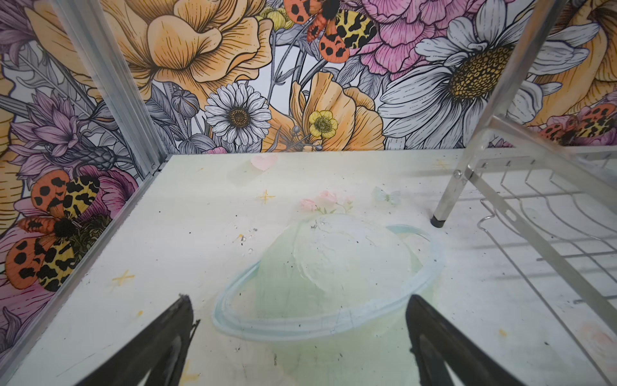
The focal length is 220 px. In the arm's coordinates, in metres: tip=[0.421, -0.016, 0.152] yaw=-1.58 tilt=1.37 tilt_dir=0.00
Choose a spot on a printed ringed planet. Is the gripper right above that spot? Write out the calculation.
Printed ringed planet: at (330, 277)
Where the gripper would land: below the image
Gap right in the image ≈ 0.032 m
Gap up in the image ≈ 0.092 m
Image right, in the arm's axes = (cos(yaw), sin(yaw)) = (cos(-1.58), sin(-1.58)) = (-0.009, -1.000)
Image up, in the arm's axes = (-sin(yaw), cos(yaw)) = (1.000, -0.009)
Move = gap right × image right + gap up × image up = 0.032 × (-0.009, -1.000) + 0.092 × (1.000, -0.009) = (0.092, -0.033) m
New position = tip + move = (0.421, -0.016) + (0.092, -0.033) = (0.513, -0.049) m
Length of the move = √(0.092² + (-0.033)²) = 0.098 m
Lined up (within 0.02 m)? 0.098 ≥ 0.02, so no
